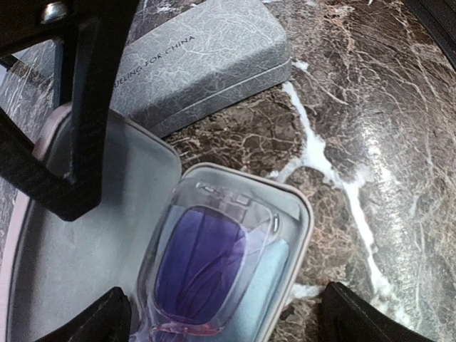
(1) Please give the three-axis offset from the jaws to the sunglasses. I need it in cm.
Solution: left: 1.1, then up: 0.7, then forward: 1.4
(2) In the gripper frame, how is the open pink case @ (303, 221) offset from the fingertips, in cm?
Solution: right: 3.4, then up: 2.3, then forward: 2.5
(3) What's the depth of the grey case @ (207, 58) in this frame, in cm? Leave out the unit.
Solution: 11.4
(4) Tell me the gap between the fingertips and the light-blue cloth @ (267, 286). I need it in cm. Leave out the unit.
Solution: 1.9
